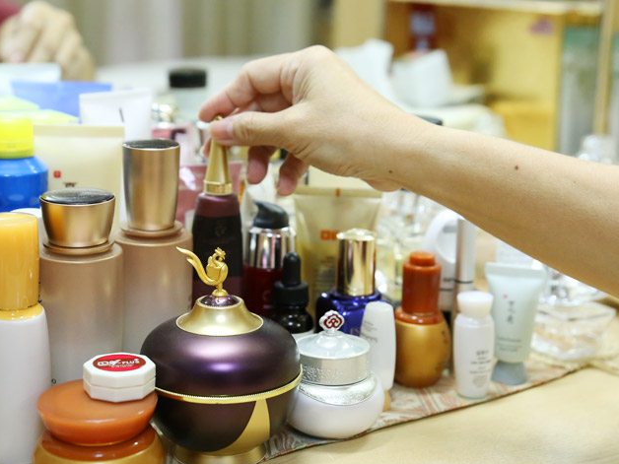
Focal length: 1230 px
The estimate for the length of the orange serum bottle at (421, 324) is 96mm.
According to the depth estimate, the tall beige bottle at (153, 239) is 800mm from the camera.
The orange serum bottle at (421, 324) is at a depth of 860mm.
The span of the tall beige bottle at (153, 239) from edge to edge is 50mm.
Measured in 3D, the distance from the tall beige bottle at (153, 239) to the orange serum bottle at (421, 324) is 202mm.
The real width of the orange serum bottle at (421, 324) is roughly 35mm.
